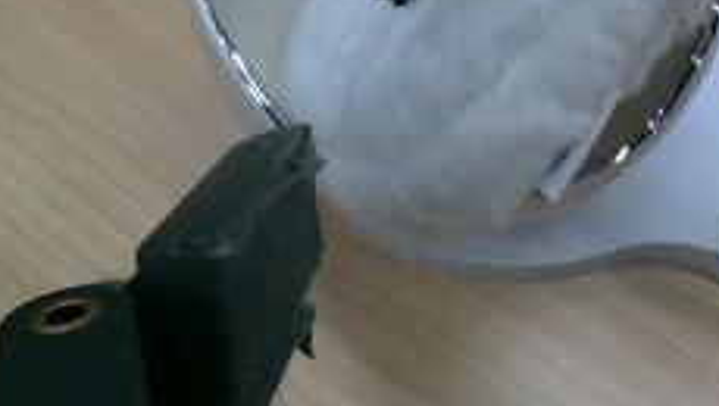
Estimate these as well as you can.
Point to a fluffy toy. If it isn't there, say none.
<520, 26>

